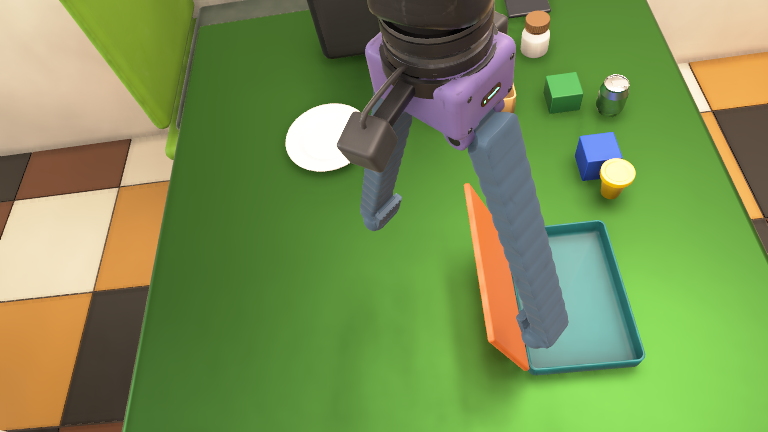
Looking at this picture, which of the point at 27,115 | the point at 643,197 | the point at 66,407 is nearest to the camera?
the point at 643,197

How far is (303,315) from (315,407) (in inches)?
5.14

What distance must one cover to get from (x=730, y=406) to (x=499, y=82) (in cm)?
56.1

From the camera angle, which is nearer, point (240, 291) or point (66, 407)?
point (240, 291)

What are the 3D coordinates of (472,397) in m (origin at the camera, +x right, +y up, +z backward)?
(0.113, -0.231, -0.684)

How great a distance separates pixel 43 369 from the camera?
1.575 m

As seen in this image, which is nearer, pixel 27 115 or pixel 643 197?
pixel 643 197

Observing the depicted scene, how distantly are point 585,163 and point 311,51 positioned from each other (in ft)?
1.871

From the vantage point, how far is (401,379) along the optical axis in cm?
70.8

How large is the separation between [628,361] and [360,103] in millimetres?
600

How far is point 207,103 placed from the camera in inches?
40.35

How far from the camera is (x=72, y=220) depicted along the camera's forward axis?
184.8 cm

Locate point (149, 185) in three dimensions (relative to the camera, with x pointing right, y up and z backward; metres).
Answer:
(-0.820, 0.107, -1.880)

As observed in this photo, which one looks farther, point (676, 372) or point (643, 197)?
point (643, 197)

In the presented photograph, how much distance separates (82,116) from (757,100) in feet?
7.412

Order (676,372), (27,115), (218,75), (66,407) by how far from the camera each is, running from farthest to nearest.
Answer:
(27,115), (66,407), (218,75), (676,372)

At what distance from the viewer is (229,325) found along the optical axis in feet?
2.565

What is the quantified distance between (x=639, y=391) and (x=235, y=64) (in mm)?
898

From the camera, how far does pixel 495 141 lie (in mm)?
335

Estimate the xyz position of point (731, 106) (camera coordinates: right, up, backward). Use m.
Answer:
(1.106, 0.348, -1.711)

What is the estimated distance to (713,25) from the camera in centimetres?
169.8

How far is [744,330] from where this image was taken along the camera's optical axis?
680 millimetres

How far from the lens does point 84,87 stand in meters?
1.783
